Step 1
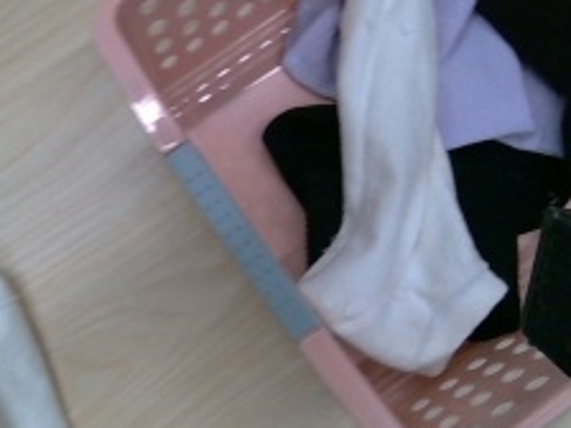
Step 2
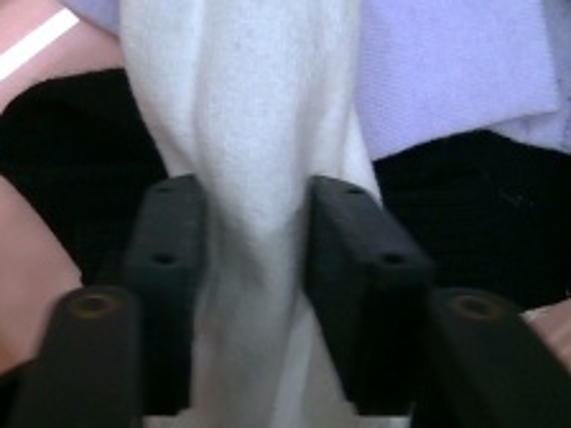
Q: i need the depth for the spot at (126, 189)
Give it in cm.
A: 11.2cm.
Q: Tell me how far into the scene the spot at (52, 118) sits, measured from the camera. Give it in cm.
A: Estimated at 11.2cm.
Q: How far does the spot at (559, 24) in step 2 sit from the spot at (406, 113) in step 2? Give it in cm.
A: I'd say 4.1cm.
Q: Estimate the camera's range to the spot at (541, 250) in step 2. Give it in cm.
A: About 14.1cm from the camera.
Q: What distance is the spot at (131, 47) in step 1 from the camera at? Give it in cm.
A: Close to 22.3cm.
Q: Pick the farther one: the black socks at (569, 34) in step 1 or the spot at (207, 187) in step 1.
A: The black socks at (569, 34) in step 1, I'd say.
